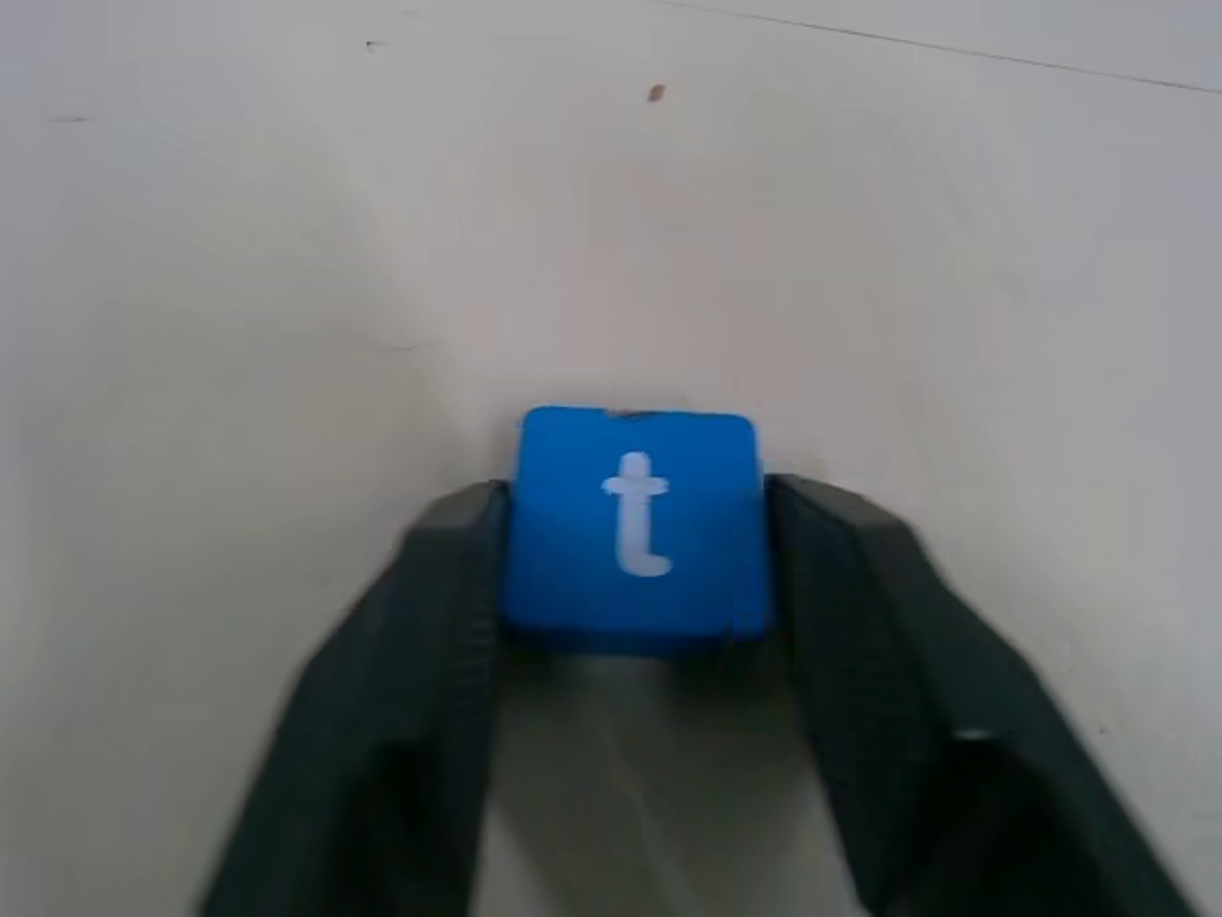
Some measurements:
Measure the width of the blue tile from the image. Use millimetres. 32mm.
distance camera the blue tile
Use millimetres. 96mm.
